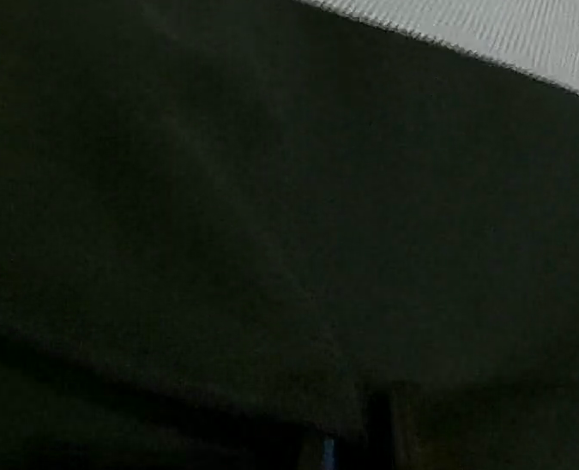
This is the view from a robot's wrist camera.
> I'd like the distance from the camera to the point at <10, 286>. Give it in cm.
It's 12.4 centimeters away.
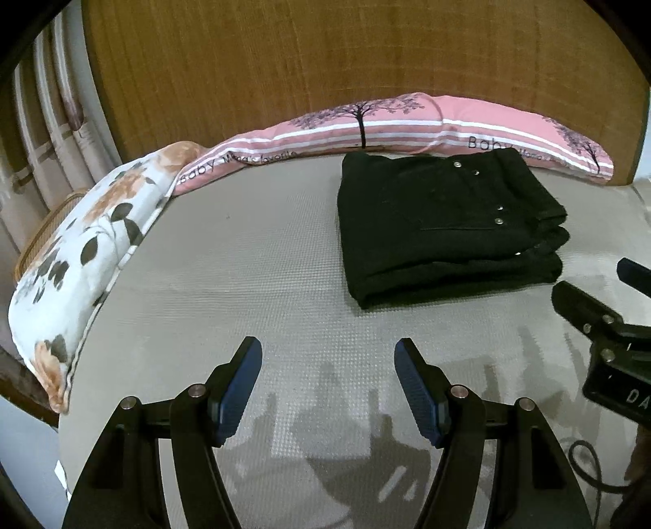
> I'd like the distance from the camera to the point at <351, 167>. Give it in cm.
It's 30.8 centimeters away.
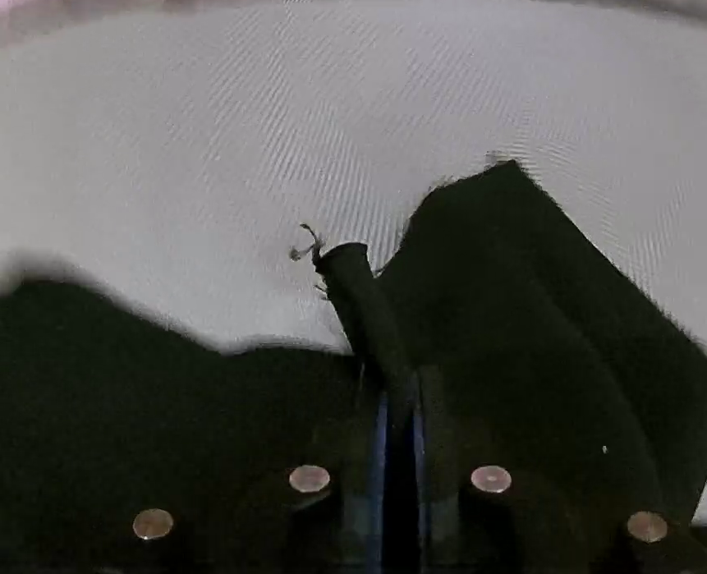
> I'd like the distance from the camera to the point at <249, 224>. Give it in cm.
It's 26.0 centimeters away.
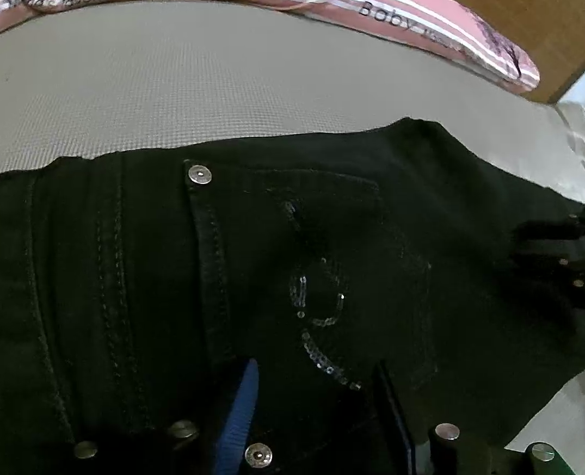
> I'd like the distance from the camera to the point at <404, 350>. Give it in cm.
It's 14.7 centimeters away.
